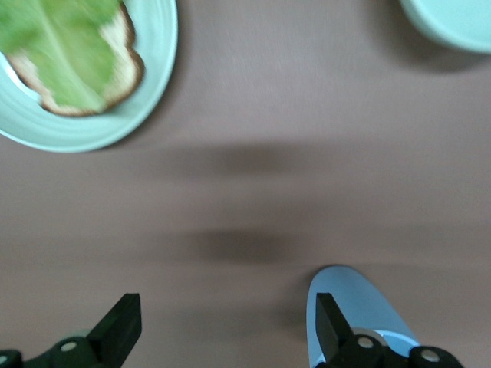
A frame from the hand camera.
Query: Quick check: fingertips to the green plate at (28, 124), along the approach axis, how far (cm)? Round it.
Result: Approx. 9 centimeters.
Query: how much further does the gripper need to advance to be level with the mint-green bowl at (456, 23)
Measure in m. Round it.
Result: 0.07 meters from the fingertips.
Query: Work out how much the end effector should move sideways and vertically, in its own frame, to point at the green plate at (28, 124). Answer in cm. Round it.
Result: You'd move 18 centimeters left and 11 centimeters up.
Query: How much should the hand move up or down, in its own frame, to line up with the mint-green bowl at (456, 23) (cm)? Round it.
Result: Go 18 centimeters up.
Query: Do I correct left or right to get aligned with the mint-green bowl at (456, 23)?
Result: Easy: right.
